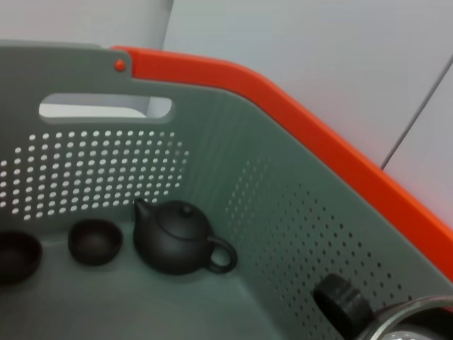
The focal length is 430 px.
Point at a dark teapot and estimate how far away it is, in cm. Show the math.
Location: (177, 239)
Endpoints: (134, 236), (218, 239)
Span in pixels = sqrt((218 - 134)^2 + (239 - 236)^2) = 84 px
Real span ≈ 8.0 cm
Distance = focal length * real span / span in pixels = 430 * 8.0 / 84 = 41.0 cm
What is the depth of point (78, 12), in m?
0.557
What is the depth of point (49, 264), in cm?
37.4
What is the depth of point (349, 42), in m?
0.365
